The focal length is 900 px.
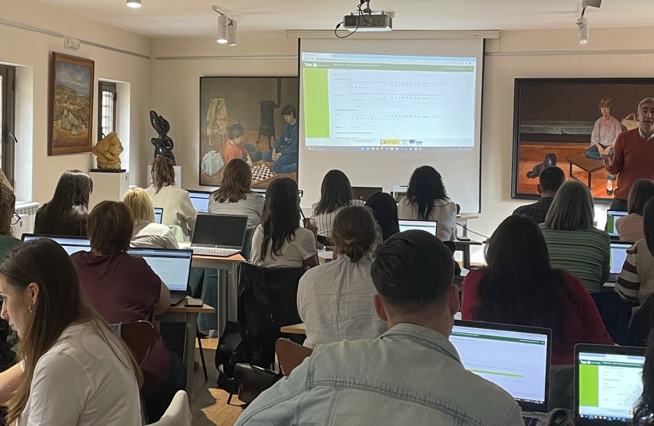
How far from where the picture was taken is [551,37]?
1029 cm

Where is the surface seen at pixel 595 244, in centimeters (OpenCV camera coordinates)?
(138, 16, 463)

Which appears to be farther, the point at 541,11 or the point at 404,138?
the point at 404,138

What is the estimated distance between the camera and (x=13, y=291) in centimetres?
238

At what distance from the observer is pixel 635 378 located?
2603 mm

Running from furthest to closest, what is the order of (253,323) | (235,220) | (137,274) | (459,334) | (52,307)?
(235,220), (253,323), (137,274), (459,334), (52,307)

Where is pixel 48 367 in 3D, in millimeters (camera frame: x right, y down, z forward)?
(-684, 379, 2202)

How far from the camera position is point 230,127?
1132 centimetres

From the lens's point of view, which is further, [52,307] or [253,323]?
[253,323]

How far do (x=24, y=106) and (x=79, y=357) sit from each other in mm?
6735

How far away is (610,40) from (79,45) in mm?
5794

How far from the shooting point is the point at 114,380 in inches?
90.2

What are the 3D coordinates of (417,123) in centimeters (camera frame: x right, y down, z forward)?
(105, -103, 1045)

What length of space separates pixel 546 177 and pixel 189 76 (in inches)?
250

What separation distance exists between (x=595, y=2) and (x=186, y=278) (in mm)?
3202

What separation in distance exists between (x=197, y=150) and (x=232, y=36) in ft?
8.10

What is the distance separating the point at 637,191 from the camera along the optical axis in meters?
5.80

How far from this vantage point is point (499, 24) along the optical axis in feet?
32.0

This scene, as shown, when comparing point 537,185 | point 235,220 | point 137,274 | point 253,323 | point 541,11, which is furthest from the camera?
point 537,185

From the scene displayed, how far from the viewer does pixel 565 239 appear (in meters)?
4.63

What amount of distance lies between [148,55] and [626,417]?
9.75 m

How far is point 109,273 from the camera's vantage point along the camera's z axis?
164 inches

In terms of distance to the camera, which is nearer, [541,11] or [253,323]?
[253,323]
